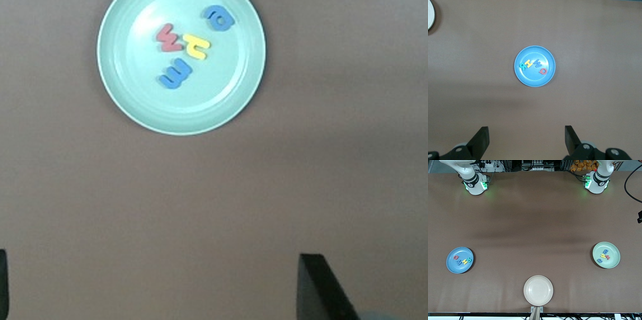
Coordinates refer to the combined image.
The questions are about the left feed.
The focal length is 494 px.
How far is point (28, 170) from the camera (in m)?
0.632
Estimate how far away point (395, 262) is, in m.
0.641
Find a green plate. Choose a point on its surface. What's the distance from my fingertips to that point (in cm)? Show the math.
Where the fingertips would meet: at (154, 278), depth: about 16.4 cm
Green plate: at (214, 106), depth: about 60.6 cm
Forward = object depth - fingertip depth = 60.6 - 16.4 = 44.2 cm
Right of the fingertips: about 4.5 cm
Down from the fingertips: about -4.5 cm
Total distance = sqrt(forward^2 + right^2 + down^2) = sqrt(44.2^2 + 4.5^2 + (-4.5)^2) = 44.7 cm
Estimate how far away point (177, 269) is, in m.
0.647
